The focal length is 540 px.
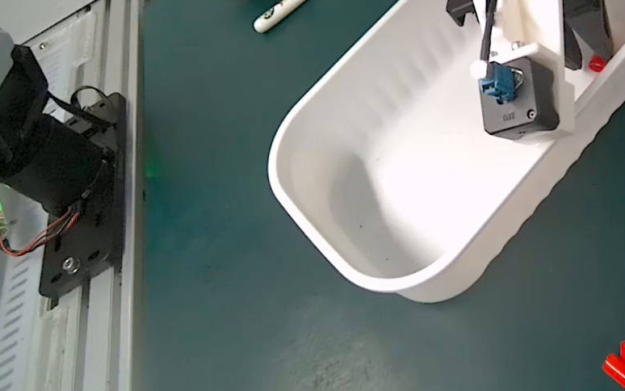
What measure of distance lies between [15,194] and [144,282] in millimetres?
208

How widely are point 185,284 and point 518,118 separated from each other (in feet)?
1.026

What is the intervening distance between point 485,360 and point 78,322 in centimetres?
34.2

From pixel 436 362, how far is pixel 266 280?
0.152 meters

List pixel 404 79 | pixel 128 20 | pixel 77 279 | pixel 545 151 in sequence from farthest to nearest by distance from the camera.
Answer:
pixel 128 20 > pixel 77 279 > pixel 404 79 > pixel 545 151

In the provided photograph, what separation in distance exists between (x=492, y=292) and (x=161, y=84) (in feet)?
1.442

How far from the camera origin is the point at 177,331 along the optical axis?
0.456m

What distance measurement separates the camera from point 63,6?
812 millimetres

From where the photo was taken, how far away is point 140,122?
2.042 ft

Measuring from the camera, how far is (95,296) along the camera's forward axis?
0.521 m

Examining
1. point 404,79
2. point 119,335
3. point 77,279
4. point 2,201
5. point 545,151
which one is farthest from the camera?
point 2,201

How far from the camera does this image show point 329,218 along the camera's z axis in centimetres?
40.8

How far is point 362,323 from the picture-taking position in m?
0.371

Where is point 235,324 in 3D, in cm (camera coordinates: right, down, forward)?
(-4.7, 8.4, 42.9)

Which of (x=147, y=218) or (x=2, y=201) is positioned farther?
(x=2, y=201)

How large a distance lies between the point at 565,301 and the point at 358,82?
0.211m

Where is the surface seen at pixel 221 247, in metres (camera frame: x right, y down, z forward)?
(-0.063, 0.037, 0.475)

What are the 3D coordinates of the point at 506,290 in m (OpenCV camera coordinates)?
(0.121, 0.056, 0.325)

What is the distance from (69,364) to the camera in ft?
1.629

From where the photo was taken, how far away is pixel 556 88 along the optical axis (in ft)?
0.819

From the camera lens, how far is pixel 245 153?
518mm

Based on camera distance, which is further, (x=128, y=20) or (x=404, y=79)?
(x=128, y=20)

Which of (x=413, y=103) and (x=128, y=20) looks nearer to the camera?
(x=413, y=103)
